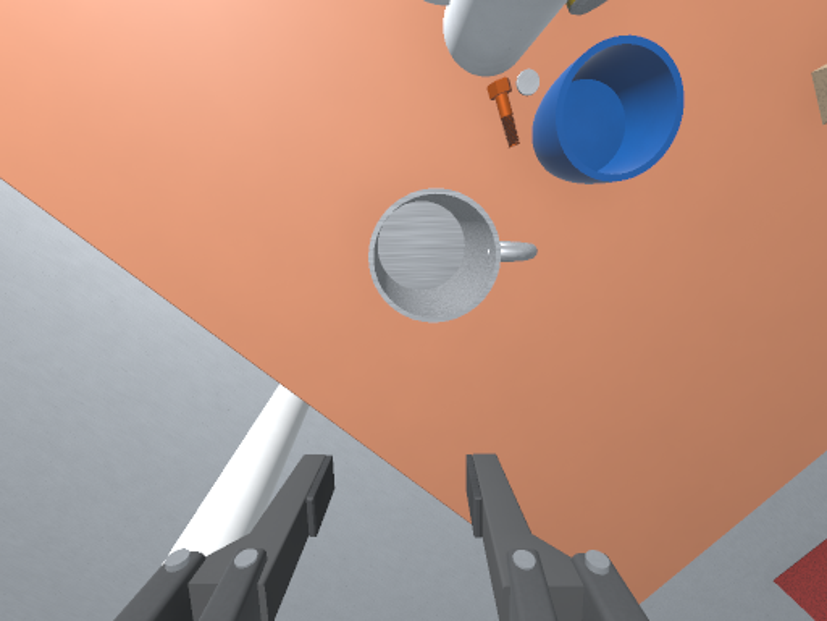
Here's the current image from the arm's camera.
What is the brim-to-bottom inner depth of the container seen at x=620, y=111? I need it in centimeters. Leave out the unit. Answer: 4.8
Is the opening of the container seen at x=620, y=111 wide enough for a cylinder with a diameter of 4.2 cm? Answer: Yes
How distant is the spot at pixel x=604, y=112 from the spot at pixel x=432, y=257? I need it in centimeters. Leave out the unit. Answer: 17.5
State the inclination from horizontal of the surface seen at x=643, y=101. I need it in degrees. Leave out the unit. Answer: 85
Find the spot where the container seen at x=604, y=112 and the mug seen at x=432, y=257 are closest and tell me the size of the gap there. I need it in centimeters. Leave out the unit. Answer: 5.7
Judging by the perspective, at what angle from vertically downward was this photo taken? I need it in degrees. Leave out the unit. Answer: 15
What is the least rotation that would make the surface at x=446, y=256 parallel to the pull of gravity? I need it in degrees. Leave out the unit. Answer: 90
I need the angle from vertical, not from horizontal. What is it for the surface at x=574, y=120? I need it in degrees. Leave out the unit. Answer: 90
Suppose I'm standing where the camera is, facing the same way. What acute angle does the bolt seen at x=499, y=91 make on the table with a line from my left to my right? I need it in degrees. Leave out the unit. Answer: 70
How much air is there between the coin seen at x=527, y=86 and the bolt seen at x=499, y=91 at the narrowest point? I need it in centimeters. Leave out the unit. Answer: 0.9
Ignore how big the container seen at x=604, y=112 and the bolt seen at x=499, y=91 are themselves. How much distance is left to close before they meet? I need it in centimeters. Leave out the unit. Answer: 1.1
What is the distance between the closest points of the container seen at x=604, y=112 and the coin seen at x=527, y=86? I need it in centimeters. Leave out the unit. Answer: 0.8
